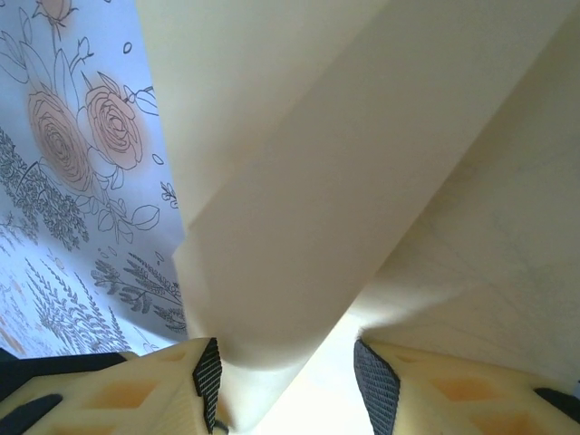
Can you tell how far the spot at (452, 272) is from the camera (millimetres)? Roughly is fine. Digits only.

68

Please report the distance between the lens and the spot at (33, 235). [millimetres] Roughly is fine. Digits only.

200

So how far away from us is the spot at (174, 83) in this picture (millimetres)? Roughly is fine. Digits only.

87

